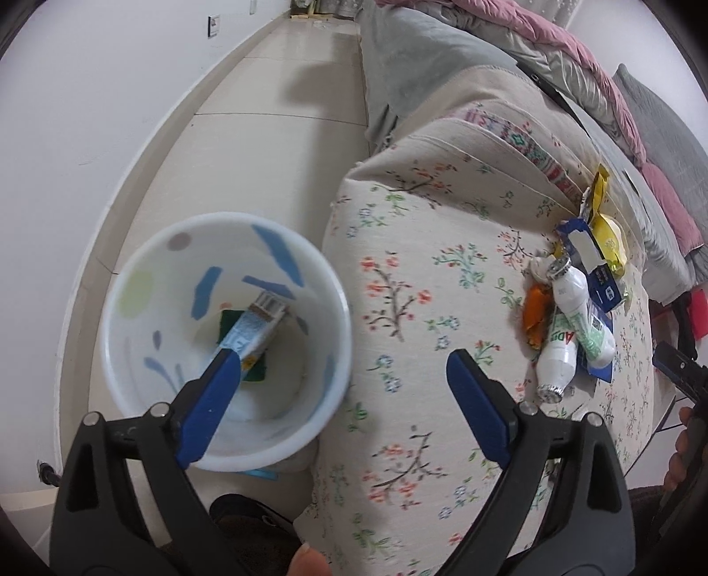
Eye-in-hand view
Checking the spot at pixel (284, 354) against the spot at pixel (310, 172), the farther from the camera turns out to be the spot at pixel (310, 172).
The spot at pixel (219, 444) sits 16 centimeters from the camera.
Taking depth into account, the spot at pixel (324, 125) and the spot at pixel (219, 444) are 83 centimeters apart.
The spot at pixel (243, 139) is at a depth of 66 centimeters.
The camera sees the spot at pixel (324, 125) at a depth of 74 centimeters.
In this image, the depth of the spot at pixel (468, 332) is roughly 18 centimeters.
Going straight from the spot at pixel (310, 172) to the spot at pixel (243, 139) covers 23 centimeters.
